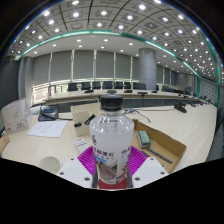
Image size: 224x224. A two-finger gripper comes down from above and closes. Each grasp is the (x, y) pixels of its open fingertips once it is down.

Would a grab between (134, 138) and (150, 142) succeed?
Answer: Yes

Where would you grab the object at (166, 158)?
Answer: [[138, 145], [151, 146]]

